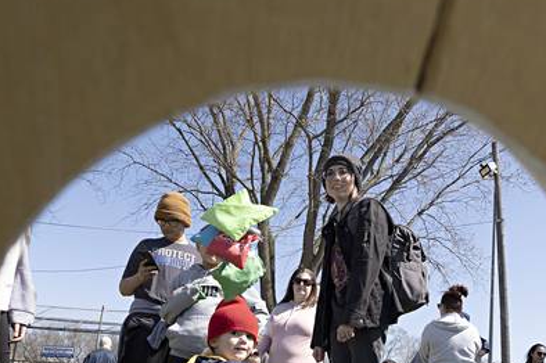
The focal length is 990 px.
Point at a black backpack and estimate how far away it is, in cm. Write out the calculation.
Location: (405, 269)
Edge pixels: (385, 208), (412, 311)
Size in the image = √((412 − 385)² + (311 − 208)²) = 106 px
Physical size ≈ 52.6 cm
Distance = focal length × physical size / size in the image = 990 × 52.6 / 106 = 491.3 cm
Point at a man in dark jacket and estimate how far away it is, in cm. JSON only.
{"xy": [352, 330], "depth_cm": 461.6}
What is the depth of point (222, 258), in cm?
527.8
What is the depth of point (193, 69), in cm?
169.4
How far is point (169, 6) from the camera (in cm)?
166.6
